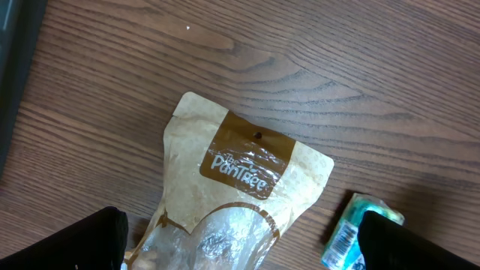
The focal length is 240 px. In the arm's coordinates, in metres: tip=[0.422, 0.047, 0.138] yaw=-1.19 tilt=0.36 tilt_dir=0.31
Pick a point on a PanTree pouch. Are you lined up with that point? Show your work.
PanTree pouch: pixel (245, 176)
Spot straight below the gripper: (236, 160)
Offset right in the picture ≈ 0.008 m
Offset up in the picture ≈ -0.015 m
Picture right, in the arm's axes = (cos(yaw), sin(yaw)) = (cos(-1.19), sin(-1.19)) = (0.372, -0.928)
Picture up, in the arm's axes = (-sin(yaw), cos(yaw)) = (0.928, 0.372)
Move = offset right × picture right + offset up × picture up = 0.008 × (0.372, -0.928) + (-0.015) × (0.928, 0.372) = (-0.011, -0.013) m
Goal = tip + move = (0.422, 0.047) + (-0.011, -0.013) = (0.411, 0.034) m
Distance to move = √((-0.011)² + (-0.013)²) = 0.017 m
Lined up (within 0.02 m)? 0.017 < 0.02, so yes
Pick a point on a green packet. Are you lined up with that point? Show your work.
Green packet: pixel (342, 257)
Spot straight below the gripper: (236, 160)
Offset right in the picture ≈ 0.099 m
Offset up in the picture ≈ -0.090 m
Picture right, in the arm's axes = (cos(yaw), sin(yaw)) = (cos(-1.19), sin(-1.19)) = (0.372, -0.928)
Picture up, in the arm's axes = (-sin(yaw), cos(yaw)) = (0.928, 0.372)
Move = offset right × picture right + offset up × picture up = 0.099 × (0.372, -0.928) + (-0.090) × (0.928, 0.372) = (-0.047, -0.125) m
Goal = tip + move = (0.422, 0.047) + (-0.047, -0.125) = (0.375, -0.078) m
Distance to move = √((-0.047)² + (-0.125)²) = 0.134 m
Lined up (within 0.02 m)? 0.134 ≥ 0.02, so no
